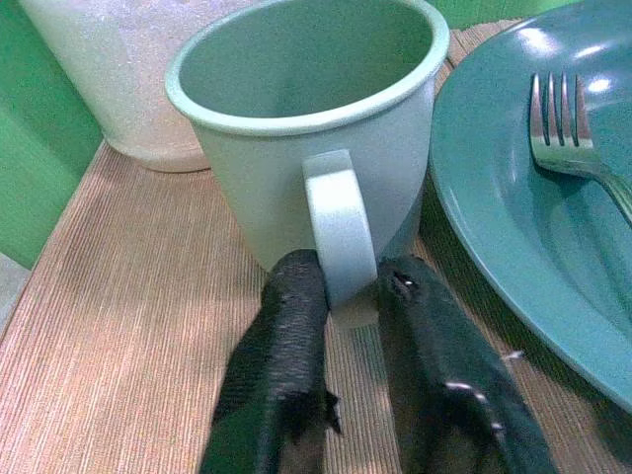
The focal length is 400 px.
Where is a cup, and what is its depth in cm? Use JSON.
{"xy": [306, 96], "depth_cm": 16.3}
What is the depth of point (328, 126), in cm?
9.3
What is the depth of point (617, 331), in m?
0.108
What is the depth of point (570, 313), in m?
0.110
